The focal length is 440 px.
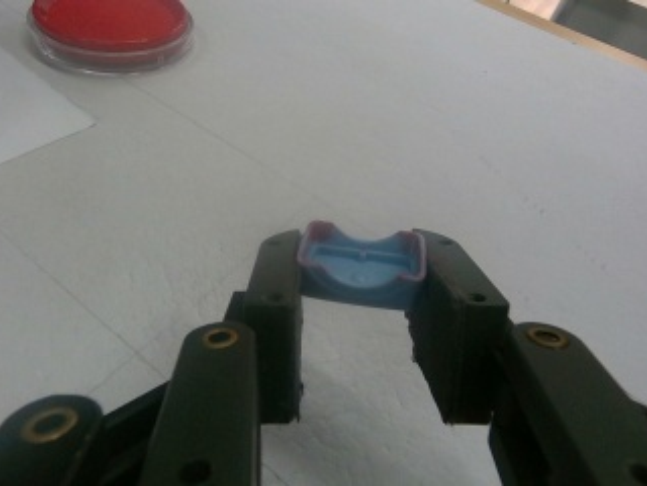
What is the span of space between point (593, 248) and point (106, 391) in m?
0.20

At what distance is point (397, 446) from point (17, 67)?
0.764 ft

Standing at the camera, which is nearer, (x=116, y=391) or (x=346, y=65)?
(x=116, y=391)

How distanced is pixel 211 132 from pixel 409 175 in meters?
0.09

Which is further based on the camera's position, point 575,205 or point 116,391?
point 575,205

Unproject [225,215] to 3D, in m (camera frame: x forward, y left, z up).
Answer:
(0.169, 0.038, 0.011)

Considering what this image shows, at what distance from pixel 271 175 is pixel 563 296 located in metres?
0.13

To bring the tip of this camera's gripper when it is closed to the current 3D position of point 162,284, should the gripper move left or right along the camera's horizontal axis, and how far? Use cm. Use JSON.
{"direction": "left", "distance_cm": 6.0}

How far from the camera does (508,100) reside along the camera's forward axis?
0.27 m

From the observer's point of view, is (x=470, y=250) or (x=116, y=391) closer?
(x=116, y=391)

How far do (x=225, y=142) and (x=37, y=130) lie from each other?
77mm

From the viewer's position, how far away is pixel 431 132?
0.23m

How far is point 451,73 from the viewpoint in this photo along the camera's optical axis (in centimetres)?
27.8

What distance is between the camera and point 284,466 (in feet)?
0.38

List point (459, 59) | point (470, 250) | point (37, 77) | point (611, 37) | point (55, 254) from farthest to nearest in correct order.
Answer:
point (611, 37)
point (459, 59)
point (37, 77)
point (470, 250)
point (55, 254)

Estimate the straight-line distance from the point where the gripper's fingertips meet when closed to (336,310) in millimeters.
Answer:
41

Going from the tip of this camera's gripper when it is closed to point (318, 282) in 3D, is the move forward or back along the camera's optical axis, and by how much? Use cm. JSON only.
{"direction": "back", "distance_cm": 3.4}

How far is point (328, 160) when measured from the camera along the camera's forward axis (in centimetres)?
20.1

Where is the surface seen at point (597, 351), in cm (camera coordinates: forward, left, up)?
(15.9, -9.9, -3.9)

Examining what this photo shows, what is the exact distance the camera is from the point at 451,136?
0.23m

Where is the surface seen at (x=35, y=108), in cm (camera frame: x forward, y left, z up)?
(18.9, 12.6, 5.9)

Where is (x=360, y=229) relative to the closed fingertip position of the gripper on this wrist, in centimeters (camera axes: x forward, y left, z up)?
(6.5, -0.8, 1.2)

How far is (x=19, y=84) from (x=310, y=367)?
7.32 inches

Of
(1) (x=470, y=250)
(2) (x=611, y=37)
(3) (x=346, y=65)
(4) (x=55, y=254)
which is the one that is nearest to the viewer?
(4) (x=55, y=254)

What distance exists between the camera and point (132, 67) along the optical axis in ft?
0.71

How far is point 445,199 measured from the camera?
0.20 metres

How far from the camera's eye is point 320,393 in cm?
13.1
